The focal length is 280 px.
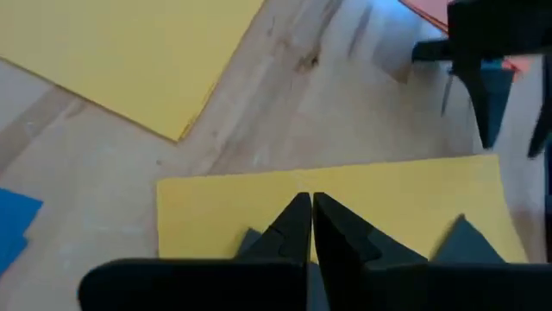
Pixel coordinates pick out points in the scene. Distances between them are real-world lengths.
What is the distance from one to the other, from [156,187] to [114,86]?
79mm

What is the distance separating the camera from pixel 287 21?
0.257 metres

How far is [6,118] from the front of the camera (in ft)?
0.566

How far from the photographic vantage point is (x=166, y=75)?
208mm

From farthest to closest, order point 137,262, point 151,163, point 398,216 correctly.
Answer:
point 398,216, point 151,163, point 137,262

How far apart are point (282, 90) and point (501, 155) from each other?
0.806 feet

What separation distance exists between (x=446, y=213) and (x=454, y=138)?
8.1cm

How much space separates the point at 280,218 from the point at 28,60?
0.705 ft

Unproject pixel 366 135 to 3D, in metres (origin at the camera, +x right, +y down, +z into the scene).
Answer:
(0.078, -0.020, 0.247)

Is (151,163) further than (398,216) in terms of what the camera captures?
No

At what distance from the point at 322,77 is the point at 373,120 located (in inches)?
2.38

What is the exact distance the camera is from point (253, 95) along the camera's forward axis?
223mm

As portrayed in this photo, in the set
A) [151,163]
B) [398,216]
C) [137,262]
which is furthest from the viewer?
[398,216]

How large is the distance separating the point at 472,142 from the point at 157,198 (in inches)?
12.02

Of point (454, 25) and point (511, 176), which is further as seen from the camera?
point (511, 176)

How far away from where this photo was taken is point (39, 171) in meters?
0.169

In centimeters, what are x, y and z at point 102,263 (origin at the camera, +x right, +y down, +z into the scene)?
(-10.3, 6.2, 16.2)

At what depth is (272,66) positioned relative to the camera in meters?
0.237

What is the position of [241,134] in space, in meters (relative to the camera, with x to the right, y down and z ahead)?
(-0.027, -0.018, 0.211)

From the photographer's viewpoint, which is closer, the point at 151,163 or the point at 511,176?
the point at 151,163

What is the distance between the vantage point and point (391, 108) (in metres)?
0.266

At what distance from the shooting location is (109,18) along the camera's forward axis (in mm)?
210

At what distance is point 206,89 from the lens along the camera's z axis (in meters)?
0.213
